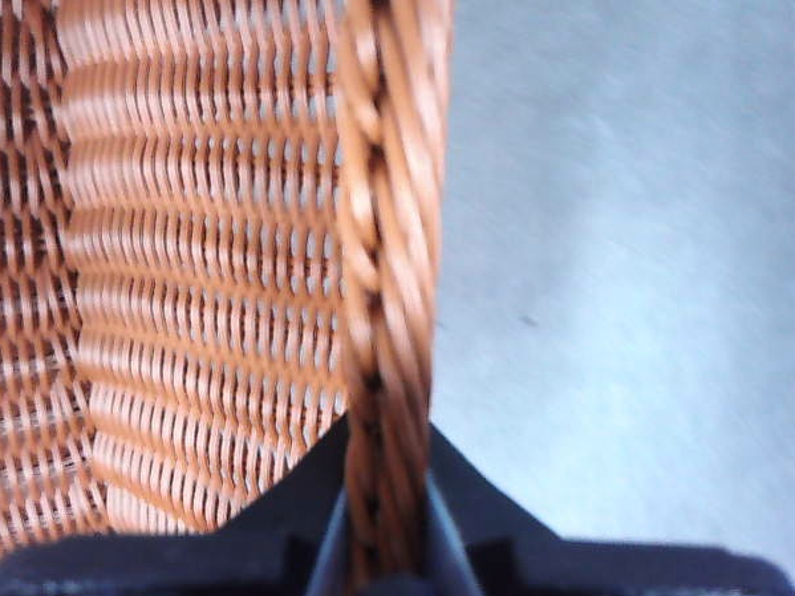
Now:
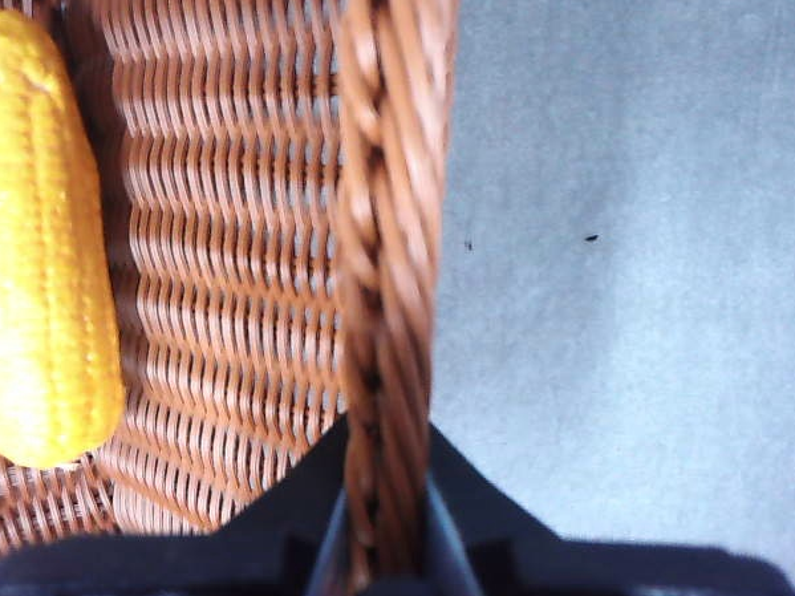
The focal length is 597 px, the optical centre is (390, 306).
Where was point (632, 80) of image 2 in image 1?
[550, 213]
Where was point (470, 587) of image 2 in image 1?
on the gripper
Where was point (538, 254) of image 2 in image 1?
[489, 332]
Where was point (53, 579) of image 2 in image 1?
on the gripper
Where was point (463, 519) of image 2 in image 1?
on the gripper
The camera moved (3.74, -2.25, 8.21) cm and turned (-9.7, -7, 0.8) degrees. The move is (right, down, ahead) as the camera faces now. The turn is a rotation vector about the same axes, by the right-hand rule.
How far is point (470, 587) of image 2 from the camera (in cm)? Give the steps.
In image 1: it moves with the camera, so can't triangulate
Depth ≈ 6.5 cm
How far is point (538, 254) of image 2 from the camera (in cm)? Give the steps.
In image 1: (489, 332)
Lens distortion: small
Without the rotation = (489, 332) rotated by (9.7, 7, -0.8) degrees = (567, 228)
Disparity in x = 567 - 538 = 29 px
Pixels from centre = 567 - 390 = 177 px
Depth = (focal length × move right - pixels from centre × move ahead) / disparity = (597 × 3.74 - 177 × 8.21) / 29 = (2232.78 - 1453.17) / 29 = 779.61 / 29 = 26.9 cm
